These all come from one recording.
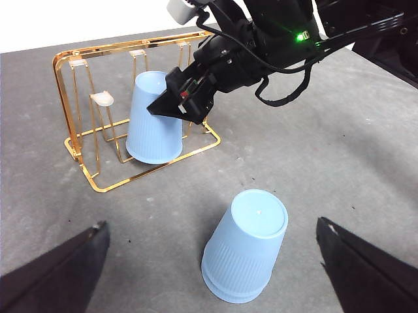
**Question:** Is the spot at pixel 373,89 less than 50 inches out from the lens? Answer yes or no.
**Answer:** yes

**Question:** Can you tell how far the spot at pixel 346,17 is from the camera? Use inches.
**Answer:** 10.9 inches

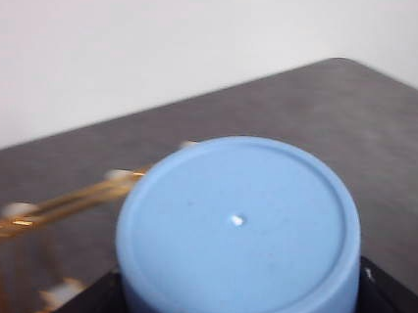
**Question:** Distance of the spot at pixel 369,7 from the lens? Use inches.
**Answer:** 40.4 inches

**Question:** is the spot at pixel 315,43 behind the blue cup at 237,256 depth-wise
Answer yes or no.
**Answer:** yes

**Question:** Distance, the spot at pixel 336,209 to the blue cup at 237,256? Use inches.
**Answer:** 1.0 inches

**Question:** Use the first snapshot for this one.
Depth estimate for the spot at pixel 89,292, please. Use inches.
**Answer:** 4.2 inches

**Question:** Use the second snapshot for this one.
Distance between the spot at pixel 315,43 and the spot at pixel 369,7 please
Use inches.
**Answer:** 7.0 inches

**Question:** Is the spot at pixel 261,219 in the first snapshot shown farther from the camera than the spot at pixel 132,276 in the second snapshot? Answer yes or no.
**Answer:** yes

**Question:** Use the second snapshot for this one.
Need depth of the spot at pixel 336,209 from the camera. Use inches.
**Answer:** 4.0 inches

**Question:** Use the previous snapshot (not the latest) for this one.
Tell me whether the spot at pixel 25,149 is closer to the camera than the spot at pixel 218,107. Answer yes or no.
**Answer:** yes

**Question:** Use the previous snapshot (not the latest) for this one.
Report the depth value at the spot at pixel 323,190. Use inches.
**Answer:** 19.4 inches

